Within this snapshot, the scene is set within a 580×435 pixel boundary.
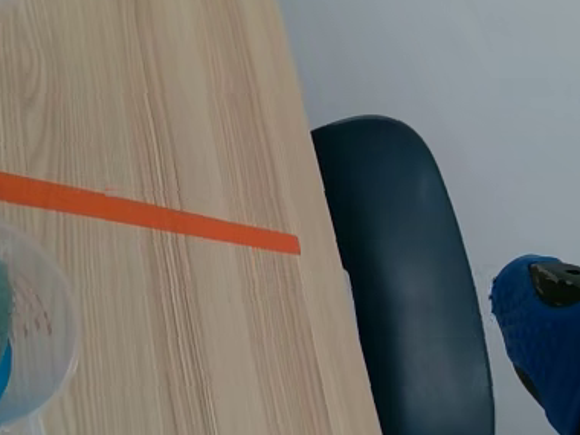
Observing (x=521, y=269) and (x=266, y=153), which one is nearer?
(x=521, y=269)

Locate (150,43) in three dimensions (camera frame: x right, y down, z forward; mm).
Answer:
(-119, -148, 524)

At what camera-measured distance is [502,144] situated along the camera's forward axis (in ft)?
3.896

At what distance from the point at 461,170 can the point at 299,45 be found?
42.1cm

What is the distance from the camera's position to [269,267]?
52.8cm

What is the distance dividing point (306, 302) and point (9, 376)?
29.9cm

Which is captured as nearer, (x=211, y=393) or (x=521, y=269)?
(x=521, y=269)

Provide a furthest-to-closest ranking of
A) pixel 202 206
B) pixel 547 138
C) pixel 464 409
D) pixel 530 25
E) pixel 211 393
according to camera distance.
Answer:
pixel 547 138, pixel 530 25, pixel 464 409, pixel 202 206, pixel 211 393

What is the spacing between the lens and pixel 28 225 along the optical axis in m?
0.370

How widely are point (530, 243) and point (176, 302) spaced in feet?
3.415

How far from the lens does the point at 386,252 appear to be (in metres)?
0.657

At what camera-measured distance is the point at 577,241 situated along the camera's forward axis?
1219mm

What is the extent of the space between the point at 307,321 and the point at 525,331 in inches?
17.44

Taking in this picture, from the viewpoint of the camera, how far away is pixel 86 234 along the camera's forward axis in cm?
39.9

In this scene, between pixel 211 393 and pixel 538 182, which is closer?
pixel 211 393

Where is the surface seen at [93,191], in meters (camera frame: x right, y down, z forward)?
(-0.135, -0.017, 0.417)

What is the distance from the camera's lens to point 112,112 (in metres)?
0.458

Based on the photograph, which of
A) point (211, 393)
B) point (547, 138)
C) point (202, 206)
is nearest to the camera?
point (211, 393)

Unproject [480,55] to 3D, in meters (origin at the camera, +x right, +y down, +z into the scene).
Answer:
(0.348, -0.295, 1.103)

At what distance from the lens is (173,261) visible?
44.7 cm

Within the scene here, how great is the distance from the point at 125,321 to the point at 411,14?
89.8 cm

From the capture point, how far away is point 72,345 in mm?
268

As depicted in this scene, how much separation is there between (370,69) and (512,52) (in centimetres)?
26.9
